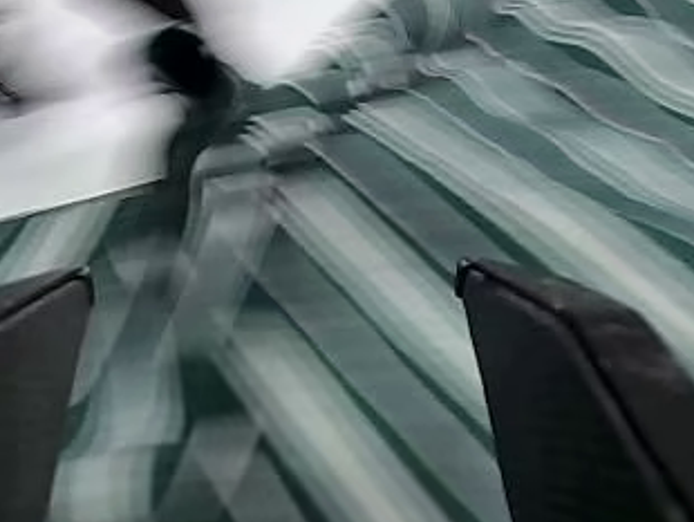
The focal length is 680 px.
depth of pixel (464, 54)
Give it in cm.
21.4 centimeters
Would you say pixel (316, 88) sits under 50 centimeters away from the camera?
Yep
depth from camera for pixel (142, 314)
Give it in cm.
17.0 centimeters
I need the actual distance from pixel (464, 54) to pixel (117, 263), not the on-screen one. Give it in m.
0.124 meters
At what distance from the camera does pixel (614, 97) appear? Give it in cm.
18.9 centimeters
